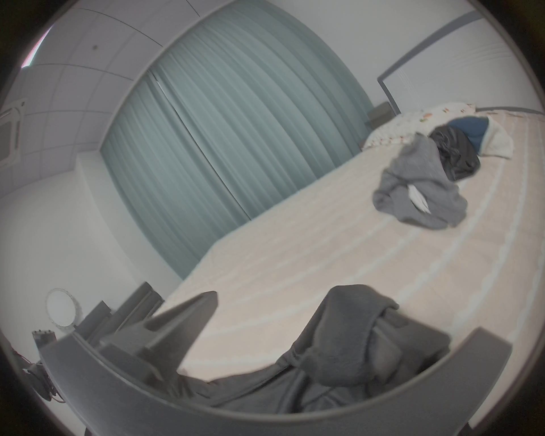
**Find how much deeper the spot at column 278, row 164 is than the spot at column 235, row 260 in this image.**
about 68.5 cm

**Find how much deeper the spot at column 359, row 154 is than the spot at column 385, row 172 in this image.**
about 60.4 cm

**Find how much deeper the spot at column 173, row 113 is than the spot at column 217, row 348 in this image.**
about 97.9 cm

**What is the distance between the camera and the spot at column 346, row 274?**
about 22.6 cm

